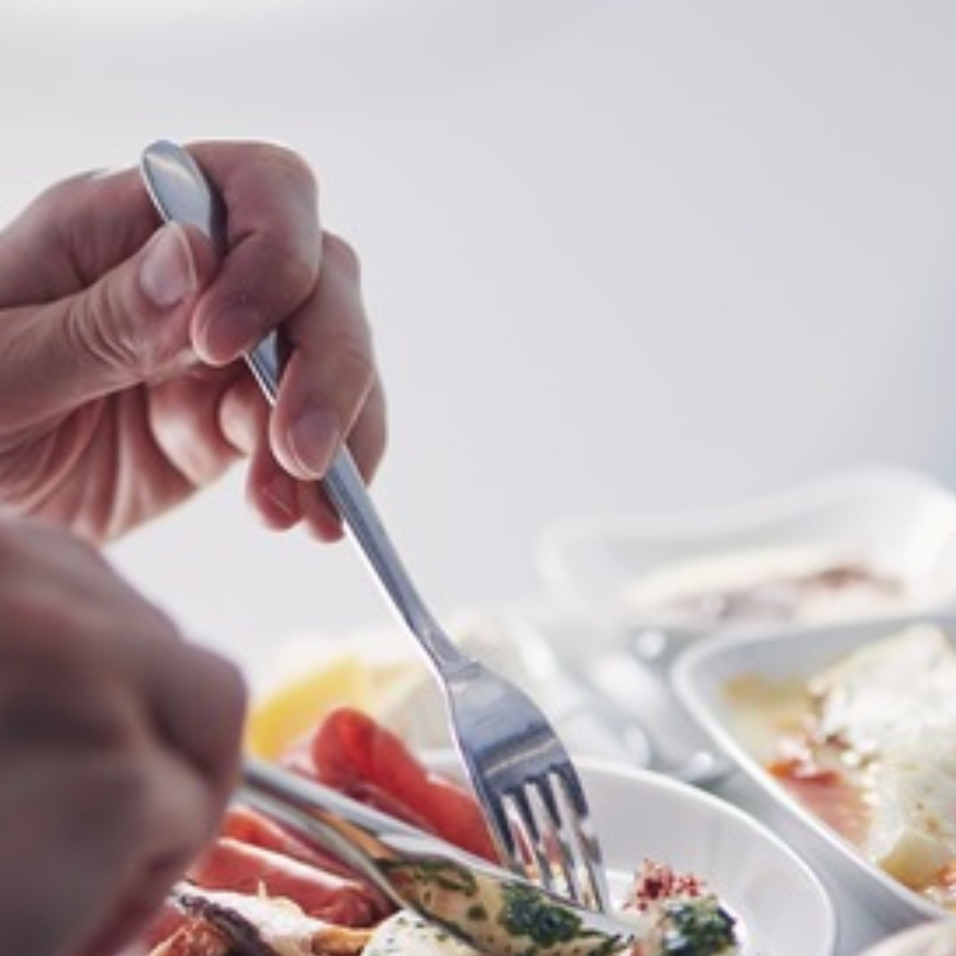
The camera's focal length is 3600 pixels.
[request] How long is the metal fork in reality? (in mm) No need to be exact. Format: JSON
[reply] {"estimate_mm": 187}
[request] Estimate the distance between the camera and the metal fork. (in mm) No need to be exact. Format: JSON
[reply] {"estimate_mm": 773}
